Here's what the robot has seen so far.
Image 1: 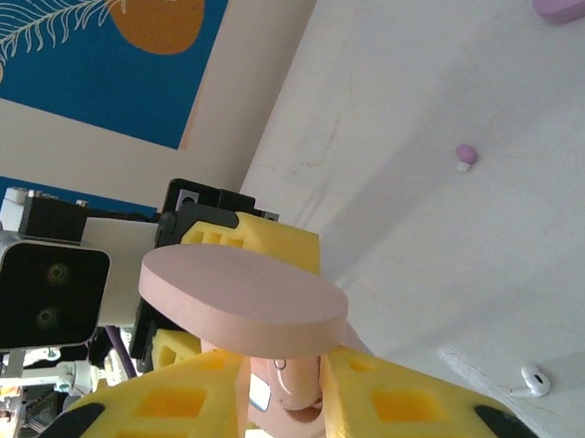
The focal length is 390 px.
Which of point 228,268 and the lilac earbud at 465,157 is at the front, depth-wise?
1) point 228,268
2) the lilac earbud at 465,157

1

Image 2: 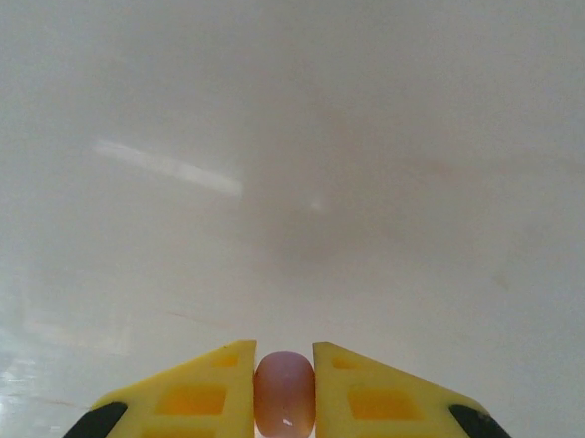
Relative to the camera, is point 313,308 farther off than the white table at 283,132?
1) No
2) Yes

2

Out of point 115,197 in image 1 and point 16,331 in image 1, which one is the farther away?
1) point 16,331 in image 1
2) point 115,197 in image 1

2

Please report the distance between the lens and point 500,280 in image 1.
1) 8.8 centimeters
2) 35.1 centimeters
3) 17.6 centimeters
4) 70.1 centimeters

2

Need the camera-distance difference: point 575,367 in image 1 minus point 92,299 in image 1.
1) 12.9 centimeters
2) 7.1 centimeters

1

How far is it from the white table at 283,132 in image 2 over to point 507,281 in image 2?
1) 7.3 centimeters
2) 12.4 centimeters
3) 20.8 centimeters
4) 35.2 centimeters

1

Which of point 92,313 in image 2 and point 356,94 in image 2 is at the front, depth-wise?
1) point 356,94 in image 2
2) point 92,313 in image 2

1

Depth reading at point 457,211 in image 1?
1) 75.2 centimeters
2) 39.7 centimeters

2

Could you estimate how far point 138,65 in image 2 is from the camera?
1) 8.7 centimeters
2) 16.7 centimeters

1

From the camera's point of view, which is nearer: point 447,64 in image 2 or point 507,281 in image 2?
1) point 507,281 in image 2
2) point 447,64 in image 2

2

